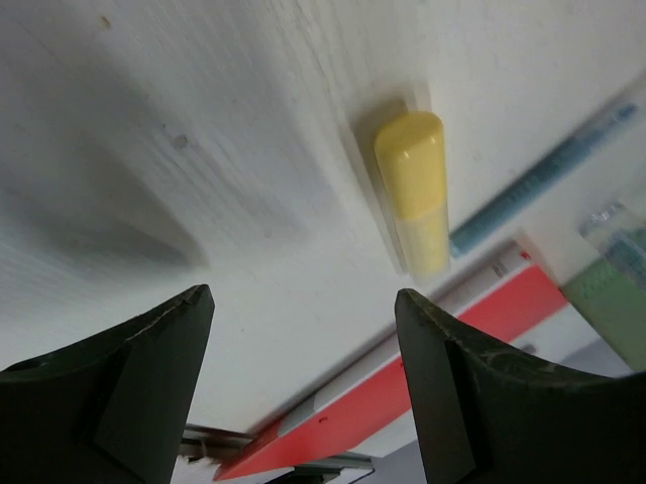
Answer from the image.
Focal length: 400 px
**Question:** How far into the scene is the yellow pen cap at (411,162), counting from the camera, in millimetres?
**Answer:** 130 millimetres

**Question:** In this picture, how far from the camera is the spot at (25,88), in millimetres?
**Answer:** 89 millimetres

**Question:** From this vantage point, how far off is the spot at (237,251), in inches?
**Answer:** 6.2 inches

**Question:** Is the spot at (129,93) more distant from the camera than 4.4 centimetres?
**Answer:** yep

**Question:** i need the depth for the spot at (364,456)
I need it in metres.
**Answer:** 0.719 metres

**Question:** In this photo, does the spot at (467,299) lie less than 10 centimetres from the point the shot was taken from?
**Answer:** nope

